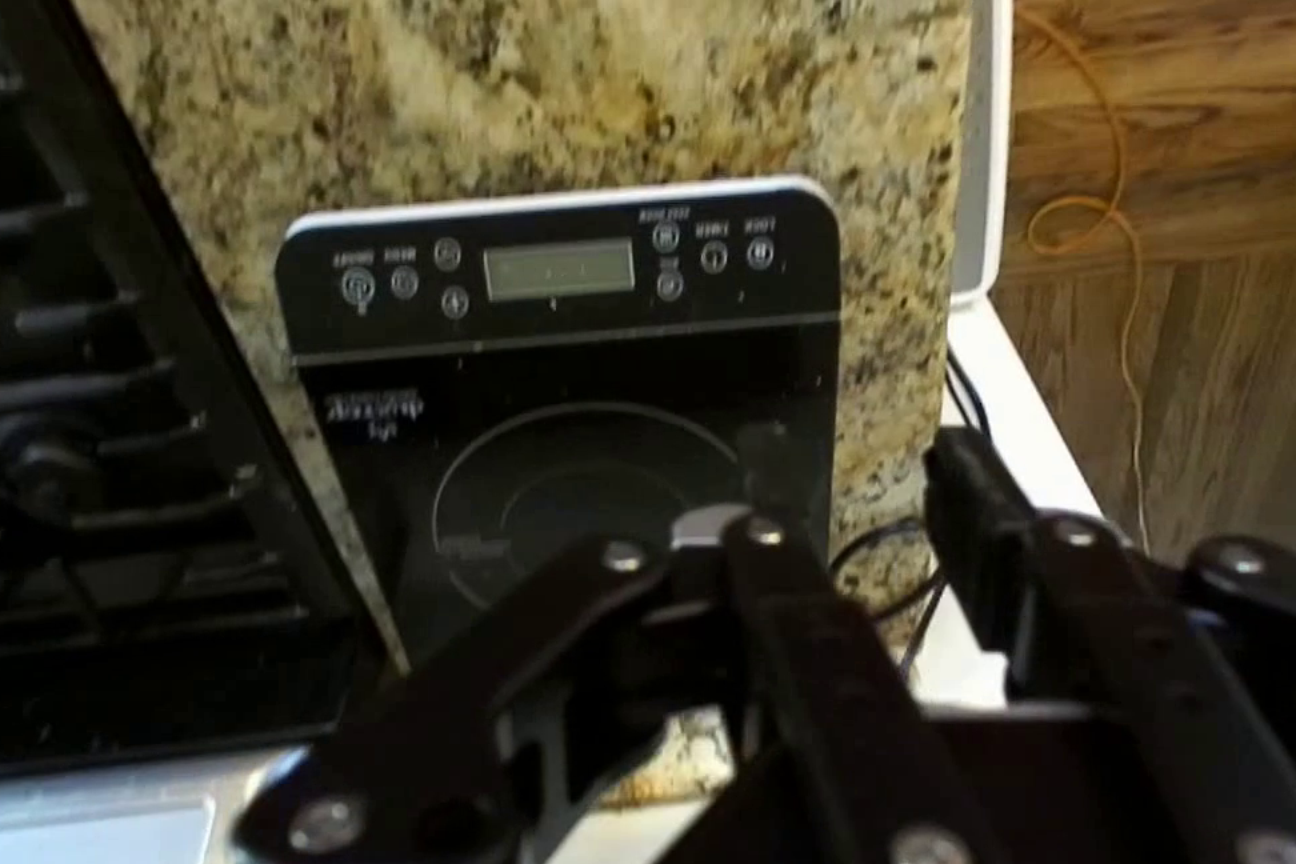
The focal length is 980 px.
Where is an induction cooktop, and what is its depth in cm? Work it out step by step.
Pixel: (579, 402)
Endpoints: (324, 437), (837, 396)
Size in pixels = sqrt((837 - 324)**2 + (437 - 396)**2) = 515 px
Real size ~ 28.6 cm
Depth = focal length * real size / size in pixels = 980 * 28.6 / 515 = 54.4 cm
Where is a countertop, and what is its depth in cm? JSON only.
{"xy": [579, 67], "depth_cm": 48.8}
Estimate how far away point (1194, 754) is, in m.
0.080
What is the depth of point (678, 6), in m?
0.473
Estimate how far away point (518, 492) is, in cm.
58.1
